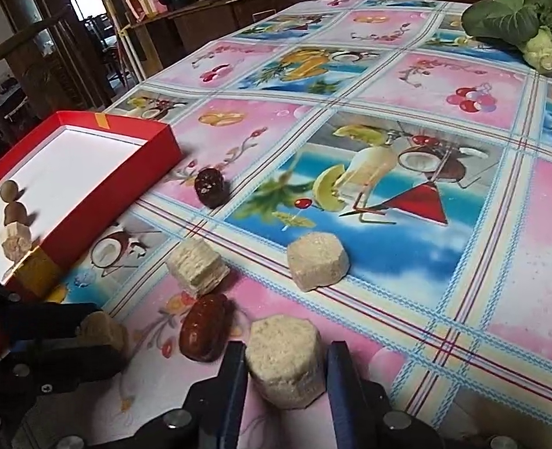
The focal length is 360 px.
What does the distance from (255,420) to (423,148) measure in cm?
17.7

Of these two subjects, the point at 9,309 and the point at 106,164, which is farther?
the point at 106,164

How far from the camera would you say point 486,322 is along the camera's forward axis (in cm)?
11.9

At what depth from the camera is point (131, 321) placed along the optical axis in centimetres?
16.4

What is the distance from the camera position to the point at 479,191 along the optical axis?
0.550 ft

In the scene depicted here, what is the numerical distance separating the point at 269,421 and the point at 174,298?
8.0cm

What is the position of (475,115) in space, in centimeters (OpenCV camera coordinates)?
(14.1, -8.1, 21.9)

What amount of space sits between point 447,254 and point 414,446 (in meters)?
0.102

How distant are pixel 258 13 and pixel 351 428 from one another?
159.3cm

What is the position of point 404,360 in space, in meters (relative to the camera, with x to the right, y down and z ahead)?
(0.047, 0.049, 0.118)

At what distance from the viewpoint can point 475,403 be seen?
9.8 cm

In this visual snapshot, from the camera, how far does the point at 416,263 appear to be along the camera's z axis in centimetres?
14.7

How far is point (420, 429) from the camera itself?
6.8cm

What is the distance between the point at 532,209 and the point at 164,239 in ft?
0.672

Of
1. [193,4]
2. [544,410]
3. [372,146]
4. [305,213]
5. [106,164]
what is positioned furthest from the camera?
[193,4]

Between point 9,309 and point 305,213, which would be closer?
point 9,309

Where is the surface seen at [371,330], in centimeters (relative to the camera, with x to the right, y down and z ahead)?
(3.7, 4.0, 13.1)

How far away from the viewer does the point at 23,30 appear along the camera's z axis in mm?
853

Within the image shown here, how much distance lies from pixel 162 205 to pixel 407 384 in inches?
7.23

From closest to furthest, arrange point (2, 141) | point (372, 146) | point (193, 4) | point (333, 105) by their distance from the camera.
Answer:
point (372, 146) < point (333, 105) < point (193, 4) < point (2, 141)

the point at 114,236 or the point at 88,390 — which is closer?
the point at 88,390

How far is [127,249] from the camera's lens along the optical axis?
0.206 meters

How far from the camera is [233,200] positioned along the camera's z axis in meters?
0.212
